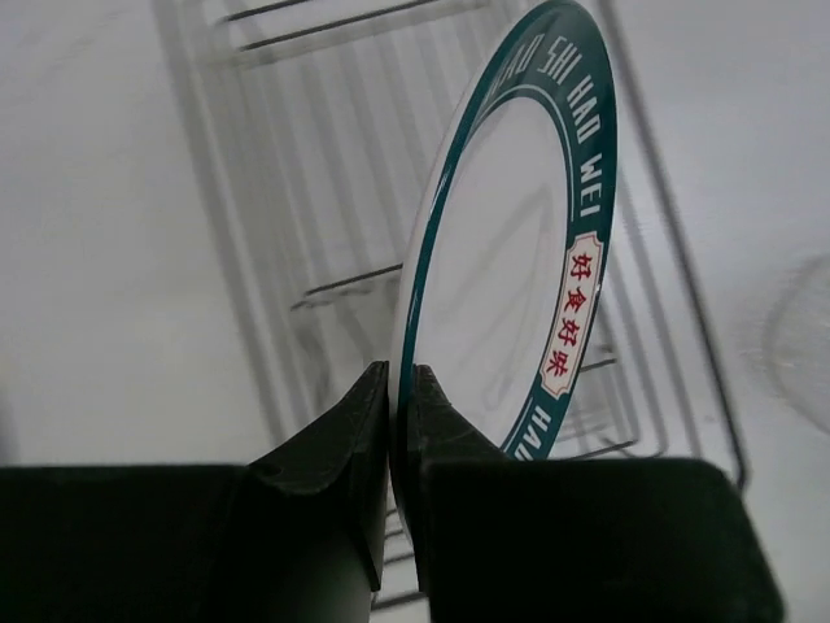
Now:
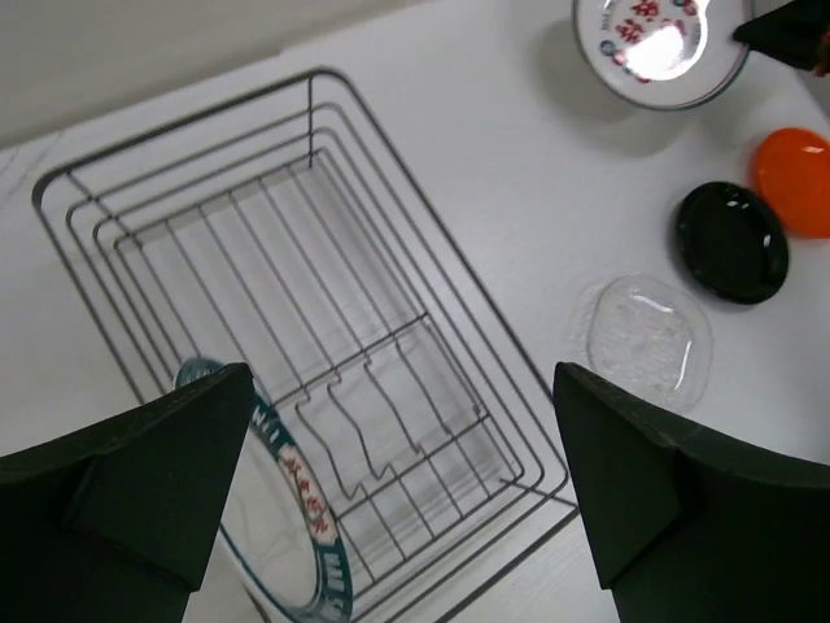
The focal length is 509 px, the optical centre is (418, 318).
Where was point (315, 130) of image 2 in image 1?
out of view
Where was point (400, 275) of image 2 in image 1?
hidden
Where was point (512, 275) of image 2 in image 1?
[696, 205]
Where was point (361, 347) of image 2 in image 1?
hidden
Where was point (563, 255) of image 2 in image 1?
[775, 195]
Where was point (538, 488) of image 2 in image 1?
hidden
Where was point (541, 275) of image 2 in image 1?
[734, 214]
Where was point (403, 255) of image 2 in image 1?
hidden
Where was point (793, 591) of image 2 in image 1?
on the gripper
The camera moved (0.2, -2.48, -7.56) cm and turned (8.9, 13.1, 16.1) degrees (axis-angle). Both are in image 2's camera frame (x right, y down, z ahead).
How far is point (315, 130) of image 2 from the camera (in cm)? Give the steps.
Match in image 1: out of view, so can't triangulate
Estimated depth: about 51.3 cm
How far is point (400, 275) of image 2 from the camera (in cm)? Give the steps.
Match in image 1: hidden, so can't triangulate
Estimated depth: about 50.1 cm
